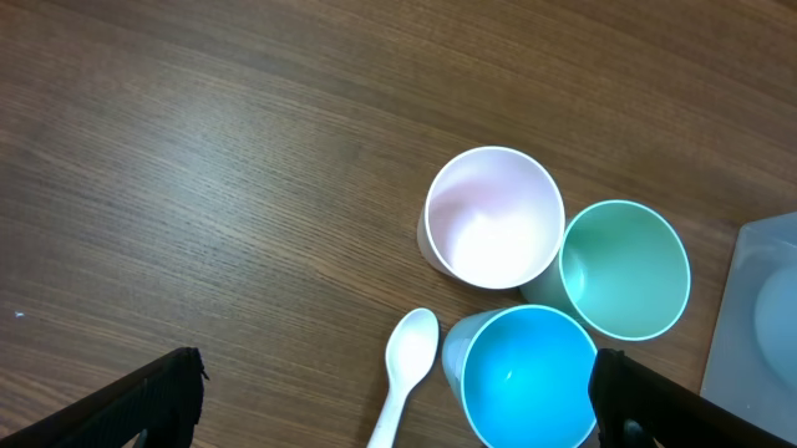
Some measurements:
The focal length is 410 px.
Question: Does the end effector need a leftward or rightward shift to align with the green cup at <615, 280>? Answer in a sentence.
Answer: Measured against the claw, the green cup at <615, 280> lies right.

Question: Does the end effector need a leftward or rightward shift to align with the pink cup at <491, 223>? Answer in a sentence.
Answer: Measured against the claw, the pink cup at <491, 223> lies right.

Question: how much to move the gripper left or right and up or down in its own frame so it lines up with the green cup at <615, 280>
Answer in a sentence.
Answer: The alignment correction needed for the green cup at <615, 280> in the tool frame is 0.143 metres right and 0.077 metres down.

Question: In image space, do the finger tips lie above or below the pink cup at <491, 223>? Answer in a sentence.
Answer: In the picture, the finger tips are below the pink cup at <491, 223>.

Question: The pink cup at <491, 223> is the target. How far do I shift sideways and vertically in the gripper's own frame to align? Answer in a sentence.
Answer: The alignment correction needed for the pink cup at <491, 223> in the gripper's frame is 0.066 metres right and 0.054 metres down.

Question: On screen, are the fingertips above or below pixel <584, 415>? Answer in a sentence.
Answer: The fingertips appear above pixel <584, 415> in the image.

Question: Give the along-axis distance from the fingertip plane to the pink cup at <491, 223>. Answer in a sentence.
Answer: To be level with the pink cup at <491, 223>, the gripper must still advance 0.189 metres.

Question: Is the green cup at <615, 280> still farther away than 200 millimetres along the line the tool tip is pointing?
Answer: No

